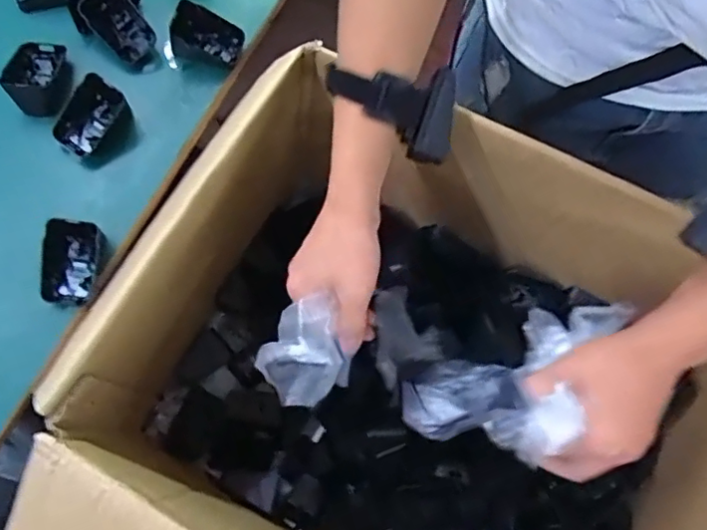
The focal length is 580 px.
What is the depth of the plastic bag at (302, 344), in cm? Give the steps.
Opposite edges: (255, 366), (335, 312)
Real size ≈ 7.3 cm
Size in the image = √((335 - 255)² + (366 - 312)²) = 97 px
Distance = focal length · real size / size in the image = 580 · 7.3 / 97 = 43.6 cm
